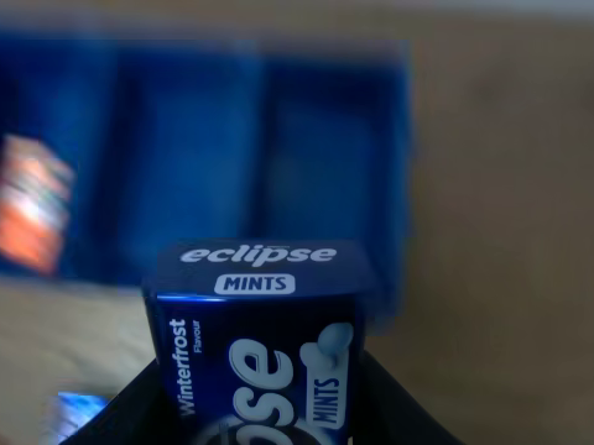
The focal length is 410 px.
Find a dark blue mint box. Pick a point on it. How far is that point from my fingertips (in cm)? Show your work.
Where the fingertips would meet: at (275, 350), depth ≈ 9.9 cm
Dark blue mint box: at (258, 303), depth ≈ 5.9 cm
Forward = object depth - fingertip depth = 5.9 - 9.9 = -4.0 cm
Right of the fingertips ≈ -0.3 cm
Down from the fingertips ≈ -1.9 cm
Total distance = √(forward² + right² + down²) = √((-4.0)² + (-0.3)² + (-1.9)²) = 4.4 cm
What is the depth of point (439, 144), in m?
0.330
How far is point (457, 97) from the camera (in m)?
0.339
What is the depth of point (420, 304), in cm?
30.2
